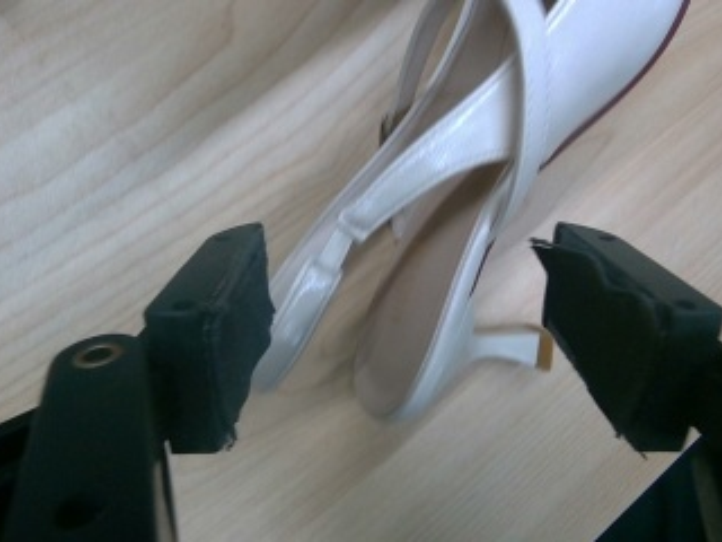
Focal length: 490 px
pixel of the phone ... No phone visible.
direct distance point [215, 357]–point [16, 226] (meters) ... 0.144
real distance point [486, 351] to point [280, 488] (meters) ... 0.091
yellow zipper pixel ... Yellow zipper not visible.
